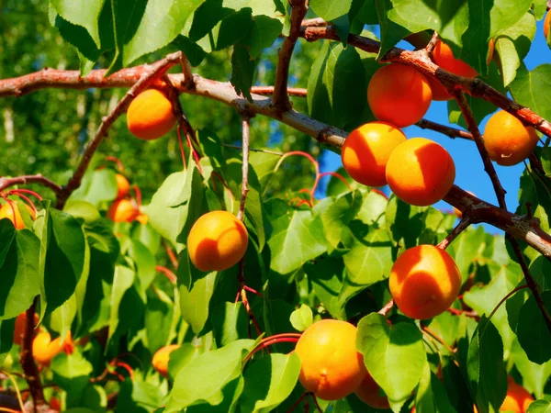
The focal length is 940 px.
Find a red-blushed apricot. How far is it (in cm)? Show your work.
Location: (330, 360)
Endpoints: (325, 319), (335, 399)
Apparent size = sqrt((335 - 325)**2 + (399 - 319)**2) = 81 px
Physical size ~ 4.5 cm
Distance = focal length * physical size / apparent size = 940 * 4.5 / 81 = 52.2 cm
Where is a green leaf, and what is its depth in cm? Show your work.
Location: (392, 356)
Endpoints: (374, 313), (409, 396)
Apparent size = sqrt((409 - 374)**2 + (396 - 313)**2) = 90 px
Physical size ~ 5.0 cm
Distance = focal length * physical size / apparent size = 940 * 5.0 / 90 = 52.2 cm
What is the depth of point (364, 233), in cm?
77.6
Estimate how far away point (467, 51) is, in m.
0.461
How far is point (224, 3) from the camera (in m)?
0.525
